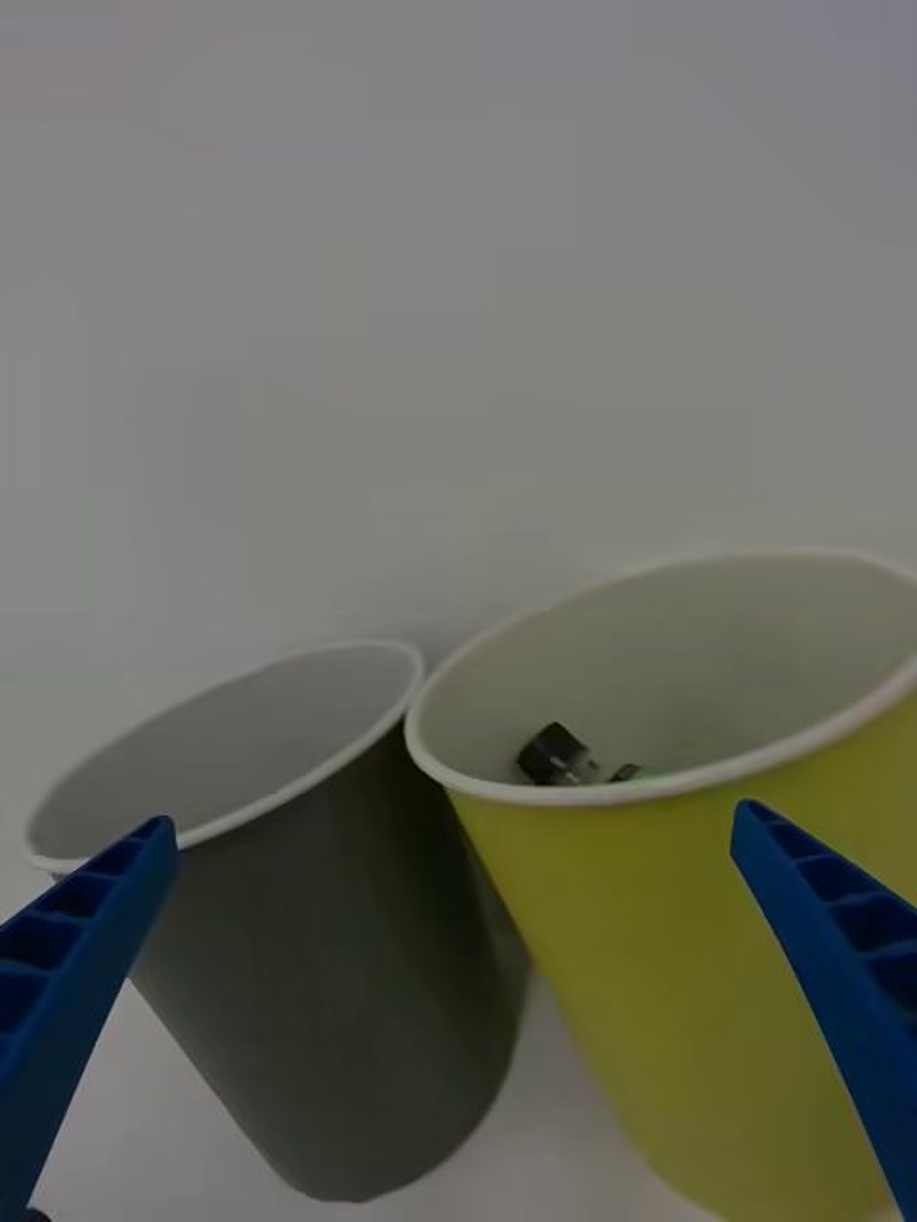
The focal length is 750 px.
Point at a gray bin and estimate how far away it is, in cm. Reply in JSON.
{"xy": [323, 936], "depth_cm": 31.3}
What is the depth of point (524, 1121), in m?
0.381
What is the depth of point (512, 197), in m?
0.322
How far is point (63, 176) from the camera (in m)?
0.400
